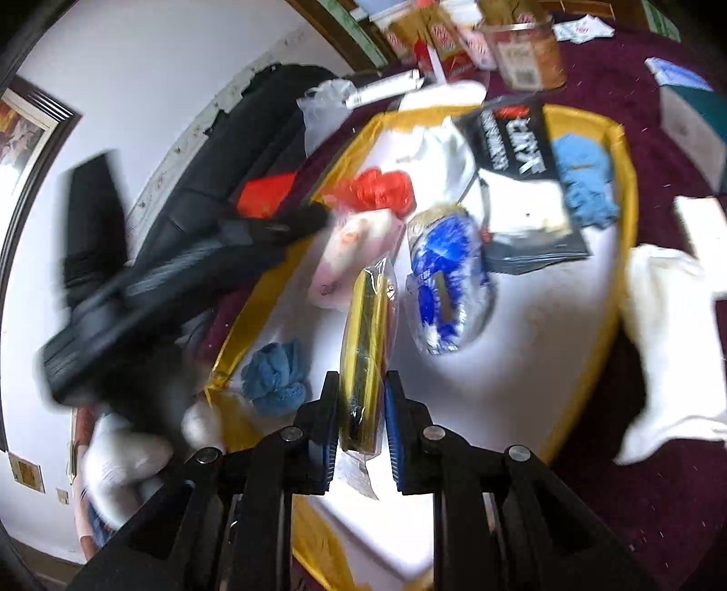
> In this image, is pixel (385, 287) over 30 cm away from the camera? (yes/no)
No
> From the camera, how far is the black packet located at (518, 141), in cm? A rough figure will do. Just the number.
12
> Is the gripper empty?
No, it holds a packet.
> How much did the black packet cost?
Can't tell from the photo.
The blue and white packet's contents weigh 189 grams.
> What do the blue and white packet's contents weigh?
The blue and white packet's contents weigh 189 grams.
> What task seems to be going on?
A gripper seems to be picking up or placing packets in a yellow-rimmed white container.
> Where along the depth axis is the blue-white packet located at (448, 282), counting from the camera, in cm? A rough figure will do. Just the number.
14
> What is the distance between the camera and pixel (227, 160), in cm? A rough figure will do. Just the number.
92
